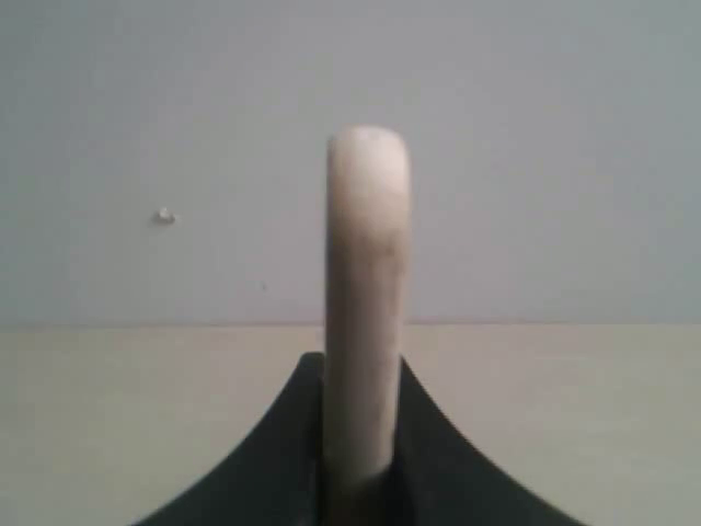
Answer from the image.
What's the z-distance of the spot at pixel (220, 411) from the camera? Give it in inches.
~16.9 inches.
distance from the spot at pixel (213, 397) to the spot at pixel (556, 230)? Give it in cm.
~31.5 centimeters.
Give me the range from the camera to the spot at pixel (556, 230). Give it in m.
~0.447 meters.
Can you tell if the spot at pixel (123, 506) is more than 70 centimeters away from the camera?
Nope.
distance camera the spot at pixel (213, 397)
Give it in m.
~0.448 meters.
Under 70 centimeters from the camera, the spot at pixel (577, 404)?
Yep.
